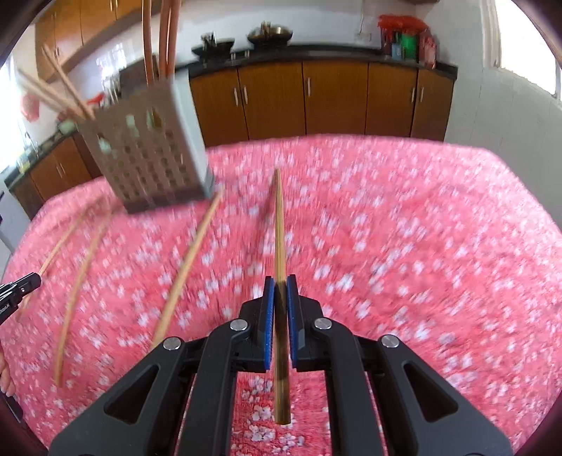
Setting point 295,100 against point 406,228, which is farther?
point 295,100

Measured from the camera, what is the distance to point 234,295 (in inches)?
6.05

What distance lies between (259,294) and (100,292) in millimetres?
166

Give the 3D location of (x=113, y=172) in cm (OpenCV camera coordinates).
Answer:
(-19.5, -6.5, 19.1)

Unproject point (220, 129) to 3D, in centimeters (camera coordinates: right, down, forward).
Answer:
(-38.8, -63.7, 126.7)

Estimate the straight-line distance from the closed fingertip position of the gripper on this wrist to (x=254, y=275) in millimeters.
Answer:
42

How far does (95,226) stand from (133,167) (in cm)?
13.1

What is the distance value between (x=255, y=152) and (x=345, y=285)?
238 mm

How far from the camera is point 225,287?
159mm

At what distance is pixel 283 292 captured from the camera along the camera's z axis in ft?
0.385

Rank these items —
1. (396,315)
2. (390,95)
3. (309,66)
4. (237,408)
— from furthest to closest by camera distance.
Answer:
(390,95)
(309,66)
(396,315)
(237,408)

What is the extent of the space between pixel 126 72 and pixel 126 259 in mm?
2111

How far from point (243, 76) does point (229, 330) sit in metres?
1.339

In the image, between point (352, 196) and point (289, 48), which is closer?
point (352, 196)

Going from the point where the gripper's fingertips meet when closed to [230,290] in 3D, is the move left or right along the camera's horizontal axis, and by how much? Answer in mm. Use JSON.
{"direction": "left", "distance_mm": 39}

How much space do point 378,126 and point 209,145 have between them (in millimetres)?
1167

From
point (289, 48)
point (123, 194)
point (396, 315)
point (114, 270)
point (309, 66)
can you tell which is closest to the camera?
point (396, 315)

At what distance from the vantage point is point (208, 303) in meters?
0.149

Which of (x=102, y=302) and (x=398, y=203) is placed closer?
(x=102, y=302)

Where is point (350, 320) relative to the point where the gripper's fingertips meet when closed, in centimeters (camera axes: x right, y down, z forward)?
(4.6, 2.6, 0.2)

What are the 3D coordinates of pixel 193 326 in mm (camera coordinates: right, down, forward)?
(-63, 71, 136)

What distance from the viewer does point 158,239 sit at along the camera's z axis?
0.199 metres

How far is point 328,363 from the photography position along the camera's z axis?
6.2 centimetres

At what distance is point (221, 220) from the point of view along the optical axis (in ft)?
0.693

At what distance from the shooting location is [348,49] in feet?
4.144

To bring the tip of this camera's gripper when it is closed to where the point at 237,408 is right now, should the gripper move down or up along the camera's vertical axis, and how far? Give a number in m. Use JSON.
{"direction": "down", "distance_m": 0.073}

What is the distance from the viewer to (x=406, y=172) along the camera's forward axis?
0.832 ft
